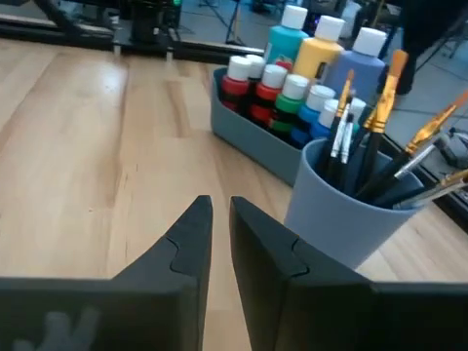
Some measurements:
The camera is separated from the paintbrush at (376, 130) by 21.9 centimetres.
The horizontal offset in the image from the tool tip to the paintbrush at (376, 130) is 11.6 centimetres right.
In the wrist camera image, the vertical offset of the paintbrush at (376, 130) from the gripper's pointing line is 0.9 centimetres up.
